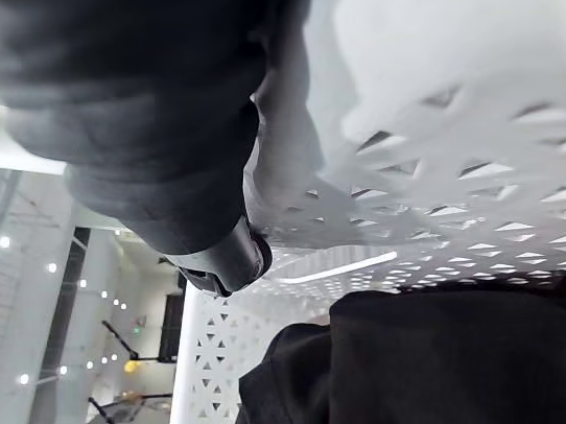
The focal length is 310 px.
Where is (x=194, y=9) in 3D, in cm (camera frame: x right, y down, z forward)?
(-1.1, -2.5, 3.9)

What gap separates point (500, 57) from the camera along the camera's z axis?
0.143 ft

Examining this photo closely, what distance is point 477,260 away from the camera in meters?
0.126

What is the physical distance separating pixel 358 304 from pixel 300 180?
8.8cm

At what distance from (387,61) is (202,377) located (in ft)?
0.738

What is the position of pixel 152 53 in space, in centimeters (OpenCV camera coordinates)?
(-1.6, -2.0, 4.0)

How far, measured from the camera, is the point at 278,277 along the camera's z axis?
7.91 inches

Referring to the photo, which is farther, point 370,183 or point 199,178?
point 370,183

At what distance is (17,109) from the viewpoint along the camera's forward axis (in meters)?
0.044

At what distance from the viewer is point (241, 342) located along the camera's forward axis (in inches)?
9.07

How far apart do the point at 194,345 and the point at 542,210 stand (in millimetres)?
209

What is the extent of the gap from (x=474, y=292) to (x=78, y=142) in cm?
15.4

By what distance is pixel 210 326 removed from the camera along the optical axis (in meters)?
0.223

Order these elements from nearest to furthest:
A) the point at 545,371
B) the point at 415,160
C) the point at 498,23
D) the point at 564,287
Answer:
the point at 498,23, the point at 415,160, the point at 545,371, the point at 564,287

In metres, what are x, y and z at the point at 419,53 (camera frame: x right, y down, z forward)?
(0.019, -0.022, 0.045)

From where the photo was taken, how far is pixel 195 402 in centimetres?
20.4

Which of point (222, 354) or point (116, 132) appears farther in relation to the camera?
point (222, 354)

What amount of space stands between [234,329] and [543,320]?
182mm

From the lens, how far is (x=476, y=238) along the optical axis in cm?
10.5

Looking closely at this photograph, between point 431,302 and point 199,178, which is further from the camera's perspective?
point 431,302

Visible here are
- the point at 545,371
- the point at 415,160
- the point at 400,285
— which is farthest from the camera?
the point at 400,285

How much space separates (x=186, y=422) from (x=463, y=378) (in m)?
0.172

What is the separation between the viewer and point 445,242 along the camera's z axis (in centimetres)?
11.2
